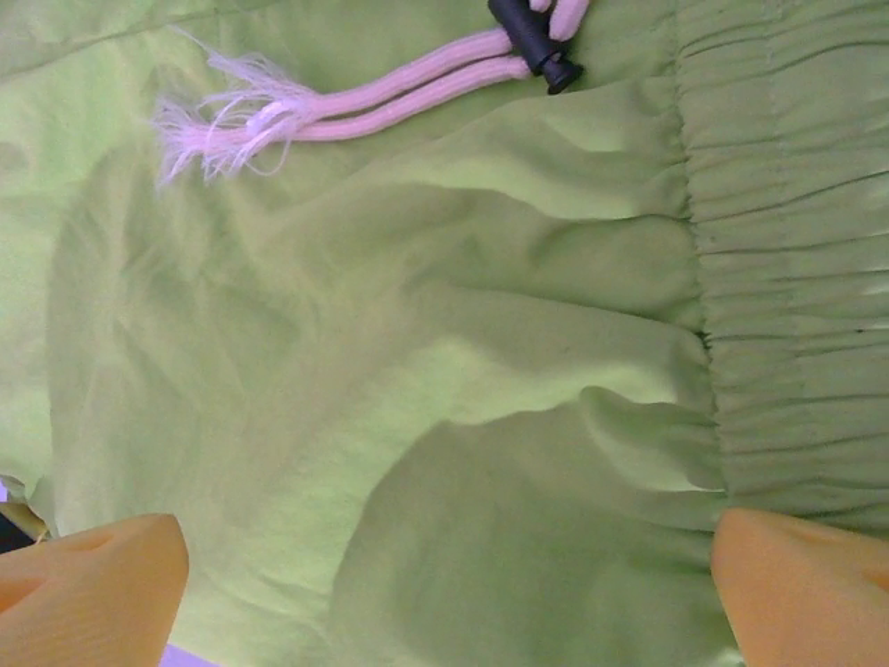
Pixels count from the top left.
Between the black toggle at <528, 34> and the gathered elastic waistband at <778, 250>, the object the gripper's fingertips would have to travel farther to reach is the black toggle.
Toward the frayed pale pink drawstring at <349, 97>, the gathered elastic waistband at <778, 250> must move in the image in this vertical direction: up.
compared to the gathered elastic waistband at <778, 250>, the frayed pale pink drawstring at <349, 97> is more to the left in this shot.
